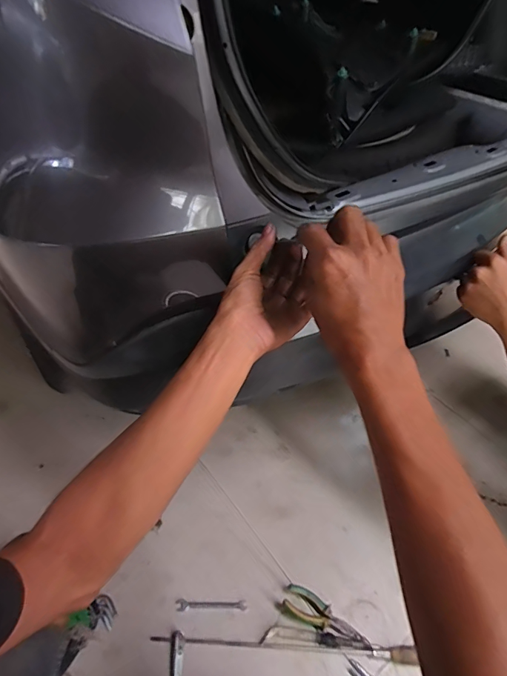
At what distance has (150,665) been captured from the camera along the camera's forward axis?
27.78 inches

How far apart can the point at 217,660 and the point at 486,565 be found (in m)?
0.669

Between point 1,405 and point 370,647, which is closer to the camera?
point 370,647

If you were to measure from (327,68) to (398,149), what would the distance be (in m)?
0.224

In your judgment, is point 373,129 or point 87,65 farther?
point 373,129

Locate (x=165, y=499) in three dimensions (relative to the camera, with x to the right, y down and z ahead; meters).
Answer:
(-0.080, 0.148, 0.381)

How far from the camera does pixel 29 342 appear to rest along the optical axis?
2.776 feet

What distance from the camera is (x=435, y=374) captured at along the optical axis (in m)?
1.142

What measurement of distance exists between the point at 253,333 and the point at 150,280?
1.183 ft

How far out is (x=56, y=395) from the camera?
39.54 inches

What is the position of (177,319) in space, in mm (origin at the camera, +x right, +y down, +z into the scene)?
(-91, -22, 498)

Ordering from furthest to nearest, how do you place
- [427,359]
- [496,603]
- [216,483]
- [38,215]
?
[427,359] > [216,483] > [38,215] > [496,603]

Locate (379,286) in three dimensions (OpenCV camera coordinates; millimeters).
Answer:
(104, -43, 345)

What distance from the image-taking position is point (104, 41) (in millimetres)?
506

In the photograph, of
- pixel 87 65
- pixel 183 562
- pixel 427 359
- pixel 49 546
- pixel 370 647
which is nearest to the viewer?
pixel 49 546

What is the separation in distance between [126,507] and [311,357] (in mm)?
302

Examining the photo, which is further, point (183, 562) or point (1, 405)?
point (1, 405)

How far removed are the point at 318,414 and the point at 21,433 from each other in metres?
0.706

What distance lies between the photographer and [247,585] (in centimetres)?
80.8

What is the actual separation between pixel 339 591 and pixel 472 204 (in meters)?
0.725

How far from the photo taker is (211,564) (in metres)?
0.836

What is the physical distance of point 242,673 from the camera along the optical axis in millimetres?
703

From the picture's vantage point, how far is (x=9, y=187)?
38.3 centimetres
